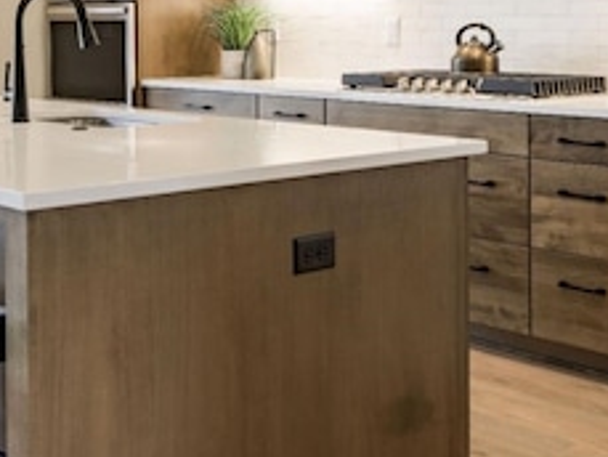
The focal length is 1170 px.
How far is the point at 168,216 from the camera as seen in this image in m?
2.11

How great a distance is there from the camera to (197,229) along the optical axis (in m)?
2.16

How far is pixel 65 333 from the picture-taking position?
198 centimetres

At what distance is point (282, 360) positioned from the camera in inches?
92.8

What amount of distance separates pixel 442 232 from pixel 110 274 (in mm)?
911

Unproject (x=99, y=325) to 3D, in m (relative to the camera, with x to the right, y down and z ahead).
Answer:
(-0.36, 0.17, 2.03)

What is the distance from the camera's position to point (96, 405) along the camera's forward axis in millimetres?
2051

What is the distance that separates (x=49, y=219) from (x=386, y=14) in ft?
11.7

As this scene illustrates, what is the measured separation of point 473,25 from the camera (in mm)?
4735

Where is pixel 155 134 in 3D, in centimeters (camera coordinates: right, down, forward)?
(-36, -23, 283)

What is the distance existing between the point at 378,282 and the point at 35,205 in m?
0.89

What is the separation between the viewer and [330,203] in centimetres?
241

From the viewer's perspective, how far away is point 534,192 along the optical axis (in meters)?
4.04

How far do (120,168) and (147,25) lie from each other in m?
3.47

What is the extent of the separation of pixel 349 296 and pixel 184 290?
44 centimetres

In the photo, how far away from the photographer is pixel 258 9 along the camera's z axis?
5730 mm

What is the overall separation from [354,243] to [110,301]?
0.62 metres

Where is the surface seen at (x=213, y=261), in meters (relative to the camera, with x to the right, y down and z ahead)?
(-0.17, 0.06, 2.19)
